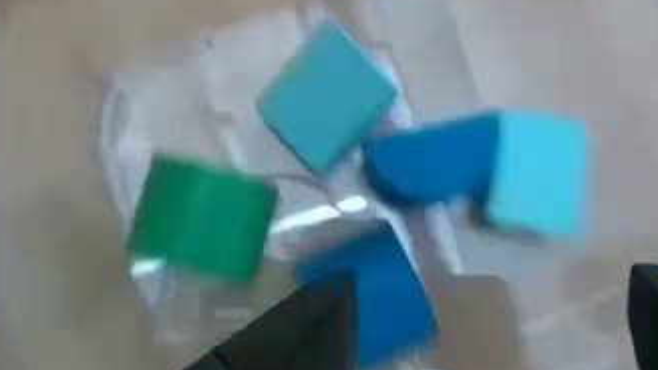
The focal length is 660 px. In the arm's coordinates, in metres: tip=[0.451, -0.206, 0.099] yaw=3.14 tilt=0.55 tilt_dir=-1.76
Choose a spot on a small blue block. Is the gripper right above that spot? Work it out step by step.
Small blue block: pixel (395, 310)
Going straight down, the gripper lands at: (434, 297)
Error right in the picture ≈ -0.011 m
Error up in the picture ≈ -0.004 m
Picture right, in the arm's axes = (cos(yaw), sin(yaw)) = (cos(3.14), sin(3.14)) = (-1.000, 0.002)
Picture up, in the arm's axes = (-sin(yaw), cos(yaw)) = (-0.002, -1.000)
Move = error right * picture right + error up * picture up = -0.011 * (-1.000, 0.002) + (-0.004) * (-0.002, -1.000) = (0.011, 0.004) m
Target = tip + move = (0.451, -0.206) + (0.011, 0.004) = (0.462, -0.202) m
Length of the move = sqrt(0.011^2 + 0.004^2) = 0.012 m
Lined up (within 0.02 m)? 0.012 < 0.02, so yes
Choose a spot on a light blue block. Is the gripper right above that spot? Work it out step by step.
Light blue block: pixel (329, 97)
Going straight down, the gripper lands at: (434, 297)
Error right in the picture ≈ -0.031 m
Error up in the picture ≈ 0.057 m
Picture right, in the arm's axes = (cos(yaw), sin(yaw)) = (cos(3.14), sin(3.14)) = (-1.000, 0.002)
Picture up, in the arm's axes = (-sin(yaw), cos(yaw)) = (-0.002, -1.000)
Move = error right * picture right + error up * picture up = -0.031 * (-1.000, 0.002) + 0.057 * (-0.002, -1.000) = (0.031, -0.057) m
Target = tip + move = (0.451, -0.206) + (0.031, -0.057) = (0.482, -0.263) m
Length of the move = sqrt(0.031^2 + (-0.057)^2) = 0.065 m
Lined up (within 0.02 m)? 0.065 >= 0.02, so no
